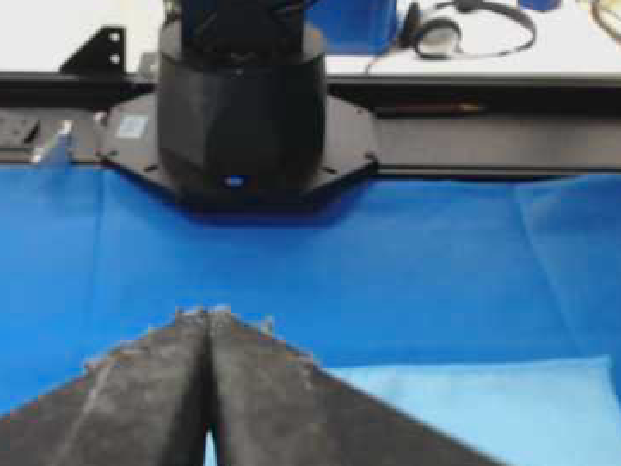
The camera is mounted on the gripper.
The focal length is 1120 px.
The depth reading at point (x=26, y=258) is 68.5 cm.
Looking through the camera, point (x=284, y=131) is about 71.8 cm away.
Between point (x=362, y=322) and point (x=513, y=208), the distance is 18.4 cm.
